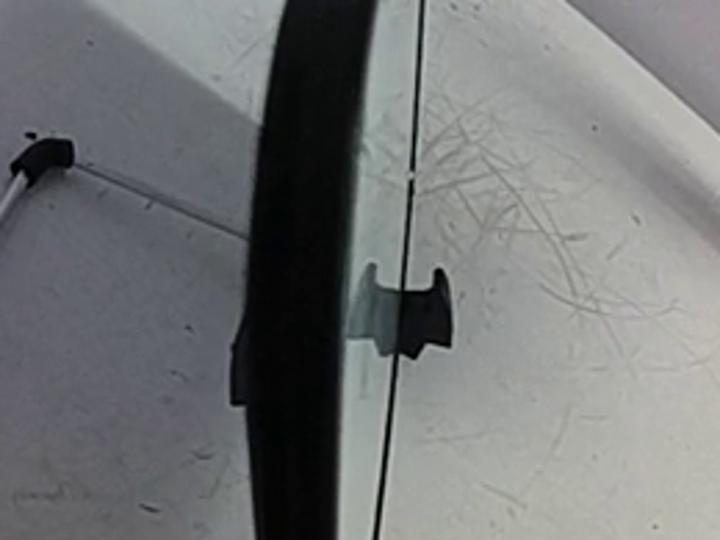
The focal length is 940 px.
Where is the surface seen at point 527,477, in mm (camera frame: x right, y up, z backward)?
(67, -84, -369)

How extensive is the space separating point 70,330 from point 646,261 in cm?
35.0

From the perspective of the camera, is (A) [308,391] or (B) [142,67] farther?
(B) [142,67]

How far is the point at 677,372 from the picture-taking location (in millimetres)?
477

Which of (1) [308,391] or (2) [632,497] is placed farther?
(2) [632,497]

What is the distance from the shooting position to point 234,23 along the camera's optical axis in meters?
0.448

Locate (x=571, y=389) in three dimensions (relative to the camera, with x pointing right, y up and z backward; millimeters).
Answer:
(96, -55, -419)

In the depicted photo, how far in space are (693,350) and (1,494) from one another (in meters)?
0.379

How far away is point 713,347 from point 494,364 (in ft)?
0.599

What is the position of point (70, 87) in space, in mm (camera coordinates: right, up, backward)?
(-116, 72, -360)

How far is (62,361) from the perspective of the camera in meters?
0.284

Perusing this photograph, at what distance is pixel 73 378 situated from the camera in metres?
0.283

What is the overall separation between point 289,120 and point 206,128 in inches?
13.32

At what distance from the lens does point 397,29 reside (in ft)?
1.757

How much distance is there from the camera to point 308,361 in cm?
6.2

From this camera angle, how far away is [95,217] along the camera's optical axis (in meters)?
0.327

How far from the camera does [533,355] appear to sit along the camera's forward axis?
418 mm

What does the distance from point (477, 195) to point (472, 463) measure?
164 mm

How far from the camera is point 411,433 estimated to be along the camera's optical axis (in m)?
0.350

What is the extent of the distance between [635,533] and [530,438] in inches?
2.50
